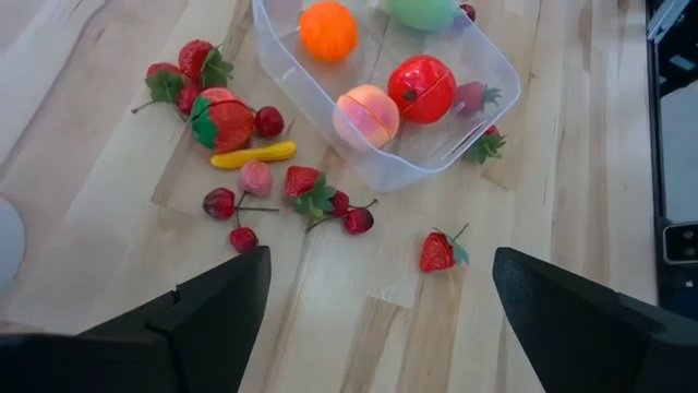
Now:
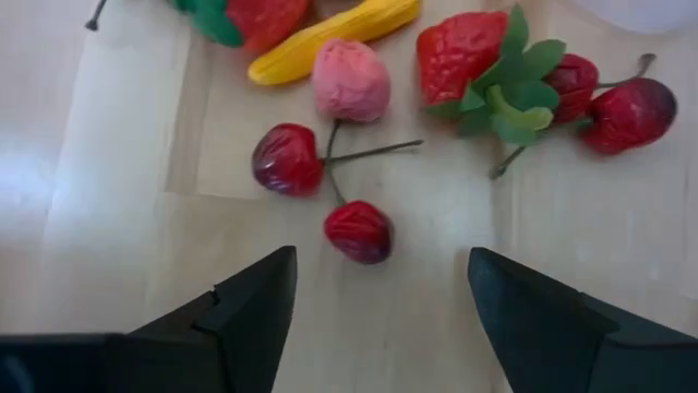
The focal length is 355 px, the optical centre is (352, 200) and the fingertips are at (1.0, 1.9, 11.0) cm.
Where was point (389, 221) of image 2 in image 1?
[257, 238]
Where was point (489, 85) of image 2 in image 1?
[307, 196]
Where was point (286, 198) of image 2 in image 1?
[213, 219]
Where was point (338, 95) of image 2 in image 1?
[249, 183]
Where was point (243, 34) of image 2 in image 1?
[216, 146]
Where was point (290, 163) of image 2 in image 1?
[221, 205]
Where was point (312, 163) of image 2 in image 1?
[231, 207]
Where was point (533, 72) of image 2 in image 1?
[325, 196]
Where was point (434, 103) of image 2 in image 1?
[288, 197]
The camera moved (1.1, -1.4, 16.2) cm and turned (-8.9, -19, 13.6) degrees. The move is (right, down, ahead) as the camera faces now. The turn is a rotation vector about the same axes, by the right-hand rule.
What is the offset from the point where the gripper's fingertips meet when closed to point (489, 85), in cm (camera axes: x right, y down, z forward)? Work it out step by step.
In image 1: (307, 196)
Lens distortion: small
Without the rotation = (307, 196) rotated by (8.9, 19, -13.6) degrees = (419, 137)
Disparity in x = 419 − 489 = -70 px
Pixels from centre = 419 − 352 = 67 px
Depth = (focal length × move right − pixels from centre × move ahead) / disparity = (355 × 1.1 − 67 × 16.2) / (-70) = (390.5 − 1085.4) / (-70) = -694.9 / (-70) = 9.9 cm
Right of the camera = (x − centre x) × depth / focal length = (489 − 352) × 9.9 / 355 = 3.8 cm
Down from the camera = (y − centre y) × depth / focal length = (85 − 200) × 9.9 / 355 = -3.2 cm
Offset = (right, down, depth) − fingertips = (3.8, -3.2, 9.9) − (1.0, 1.9, 11.0) = (2.8, -5.1, -1.1) cm
Is that point where the fingertips would close? no
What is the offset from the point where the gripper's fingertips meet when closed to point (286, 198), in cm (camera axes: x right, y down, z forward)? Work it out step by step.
In image 1: (213, 219)
Lens distortion: small
Without the rotation = (213, 219) rotated by (8.9, 19, -13.6) degrees = (338, 181)
Disparity in x = 338 − 286 = 52 px
Pixels from centre = 338 − 352 = -14 px
Depth = (focal length × move right − pixels from centre × move ahead) / disparity = (355 × 1.1 − (-14) × 16.2) / 52 = (390.5 − (-226.8)) / 52 = 617.3 / 52 = 11.9 cm
Right of the camera = (x − centre x) × depth / focal length = (286 − 352) × 11.9 / 355 = -2.2 cm
Down from the camera = (y − centre y) × depth / focal length = (198 − 200) × 11.9 / 355 = -0.1 cm
Offset = (right, down, depth) − fingertips = (-2.2, -0.1, 11.9) − (1.0, 1.9, 11.0) = (-3.2, -2.0, 0.9) cm
Is that point where the fingertips would close? no
